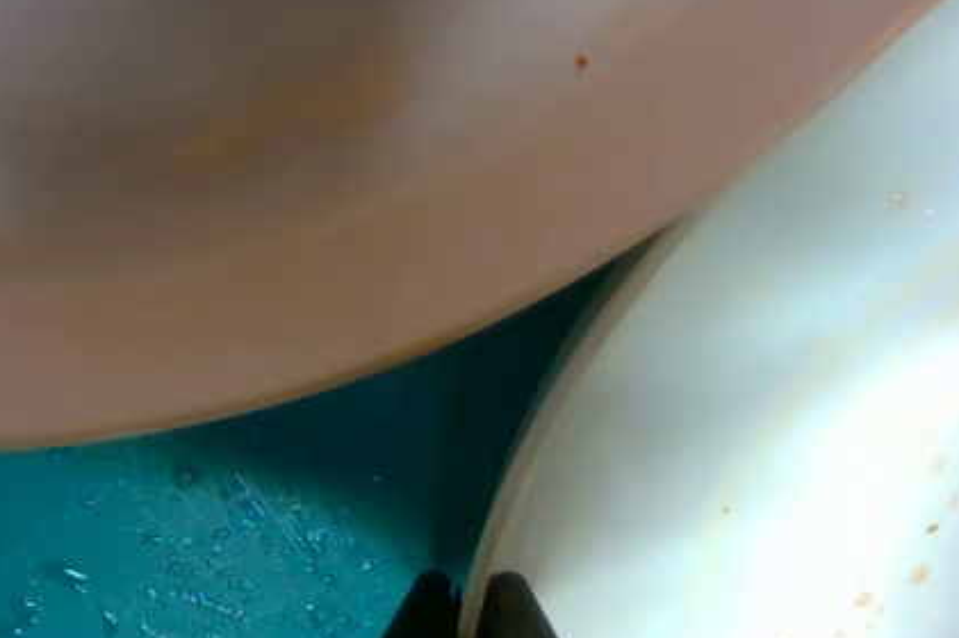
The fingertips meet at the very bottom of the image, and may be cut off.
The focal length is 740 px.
Query: how far ahead along the gripper direction is the speckled plate at 841,520
Result: Close to 0.5 in.
Query: how far is the speckled plate at 841,520 off the gripper centerline, left or right?
Result: Approximately 2.1 in to the right.
